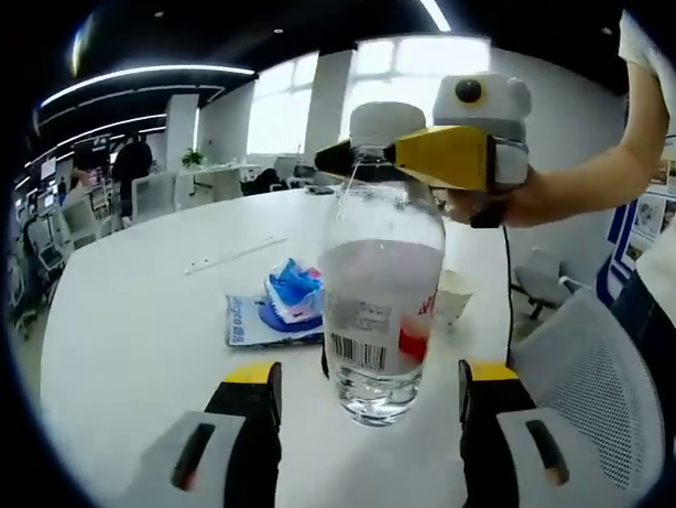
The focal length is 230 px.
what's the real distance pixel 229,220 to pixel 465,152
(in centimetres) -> 80.5 centimetres
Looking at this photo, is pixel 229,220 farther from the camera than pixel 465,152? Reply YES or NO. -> YES
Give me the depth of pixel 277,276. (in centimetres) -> 40.8 centimetres
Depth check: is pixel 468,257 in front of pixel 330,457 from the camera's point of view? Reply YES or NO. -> NO
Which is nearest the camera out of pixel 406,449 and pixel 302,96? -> pixel 406,449
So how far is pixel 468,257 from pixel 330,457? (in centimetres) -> 64.5 centimetres
